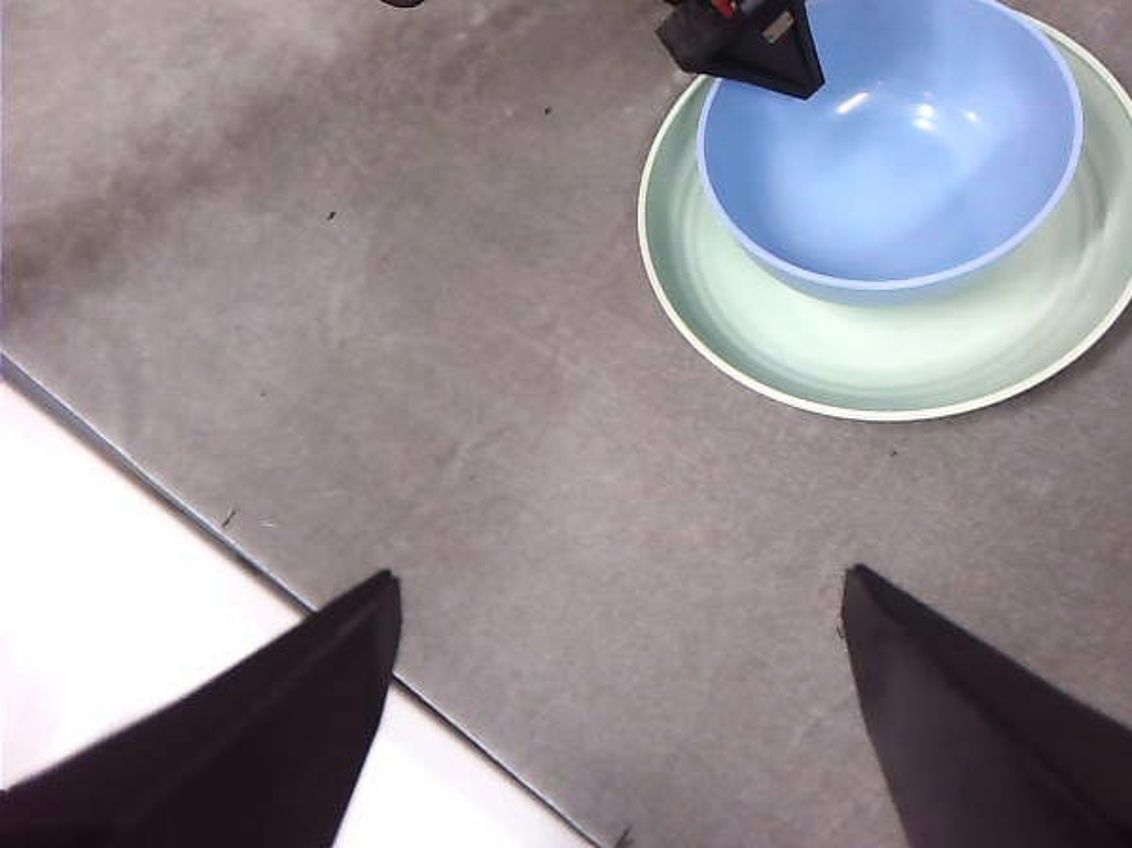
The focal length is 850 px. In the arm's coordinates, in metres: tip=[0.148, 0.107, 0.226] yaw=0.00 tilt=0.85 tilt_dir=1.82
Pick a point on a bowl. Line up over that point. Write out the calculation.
Bowl: at (890, 129)
Going straight down, the gripper lands at: (771, 716)
Error right in the picture ≈ 0.069 m
Error up in the picture ≈ 0.244 m
Picture right, in the arm's axes = (cos(yaw), sin(yaw)) = (cos(0.00), sin(0.00)) = (1.000, 0.000)
Picture up, in the arm's axes = (-sin(yaw), cos(yaw)) = (0.000, 1.000)
Move = error right * picture right + error up * picture up = 0.069 * (1.000, 0.000) + 0.244 * (0.000, 1.000) = (0.069, 0.244) m
New position = tip + move = (0.148, 0.107) + (0.069, 0.244) = (0.217, 0.351) m
Distance to move = sqrt(0.069^2 + 0.244^2) = 0.254 m
Lined up to begin with (within 0.02 m)? 0.254 >= 0.02, so no
